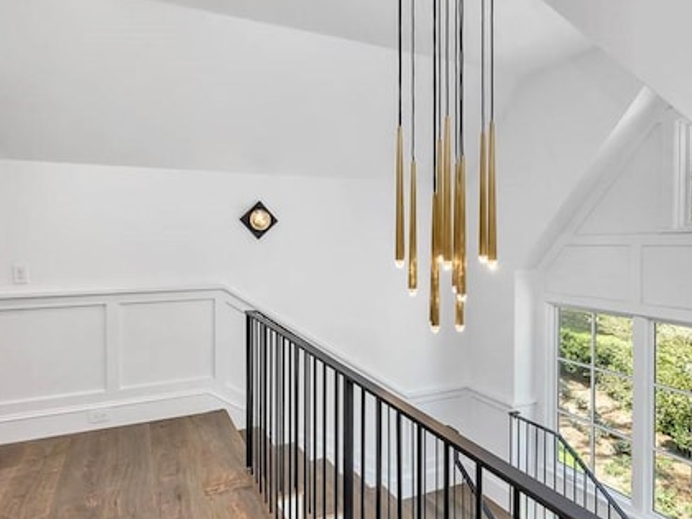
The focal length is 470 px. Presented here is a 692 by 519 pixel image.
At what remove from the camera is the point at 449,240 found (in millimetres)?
1975

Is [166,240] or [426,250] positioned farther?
[426,250]

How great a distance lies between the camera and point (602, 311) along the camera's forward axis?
12.6 feet

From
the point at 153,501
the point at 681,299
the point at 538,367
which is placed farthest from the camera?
the point at 538,367

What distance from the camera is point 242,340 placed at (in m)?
3.80

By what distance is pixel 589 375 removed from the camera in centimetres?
404

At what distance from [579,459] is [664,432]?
0.67 metres

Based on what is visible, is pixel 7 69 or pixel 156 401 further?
pixel 156 401

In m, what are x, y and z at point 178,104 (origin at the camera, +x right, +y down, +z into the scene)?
(-1.15, -1.06, 3.22)

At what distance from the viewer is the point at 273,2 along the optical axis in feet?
8.69

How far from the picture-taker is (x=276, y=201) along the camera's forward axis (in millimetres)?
3958

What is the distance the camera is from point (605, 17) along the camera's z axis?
2.21 m

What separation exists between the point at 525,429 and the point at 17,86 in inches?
186

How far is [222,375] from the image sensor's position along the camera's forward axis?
12.2 feet

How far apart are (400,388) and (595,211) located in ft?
7.74

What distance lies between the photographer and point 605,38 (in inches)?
88.4

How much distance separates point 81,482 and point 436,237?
236 cm

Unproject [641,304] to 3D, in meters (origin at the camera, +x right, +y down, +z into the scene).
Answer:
(2.21, 0.34, 3.54)

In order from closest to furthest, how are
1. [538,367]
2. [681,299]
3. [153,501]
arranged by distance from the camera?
1. [153,501]
2. [681,299]
3. [538,367]

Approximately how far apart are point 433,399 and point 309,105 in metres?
3.05

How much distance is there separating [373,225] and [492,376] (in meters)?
1.86

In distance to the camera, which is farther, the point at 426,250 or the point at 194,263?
the point at 426,250

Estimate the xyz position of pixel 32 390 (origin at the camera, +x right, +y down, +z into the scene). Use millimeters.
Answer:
(-2134, 887, 3228)
